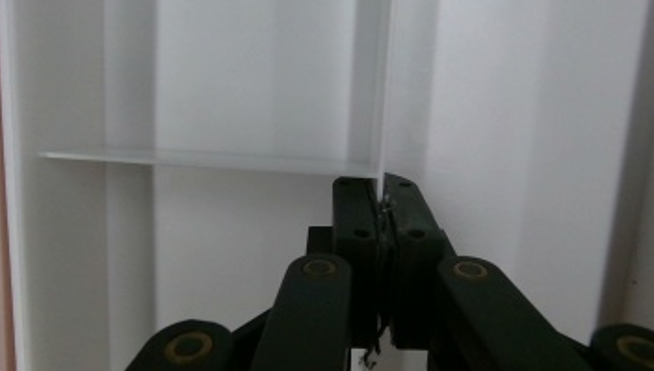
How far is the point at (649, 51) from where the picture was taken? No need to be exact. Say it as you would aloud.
Fifteen centimetres
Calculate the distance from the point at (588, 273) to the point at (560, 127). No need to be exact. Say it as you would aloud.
Six centimetres
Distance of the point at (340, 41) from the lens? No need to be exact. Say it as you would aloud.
Sixteen centimetres
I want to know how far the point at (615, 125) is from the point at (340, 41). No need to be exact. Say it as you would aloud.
Eleven centimetres
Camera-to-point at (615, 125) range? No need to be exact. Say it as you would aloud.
Sixteen centimetres
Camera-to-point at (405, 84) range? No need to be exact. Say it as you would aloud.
Sixteen centimetres
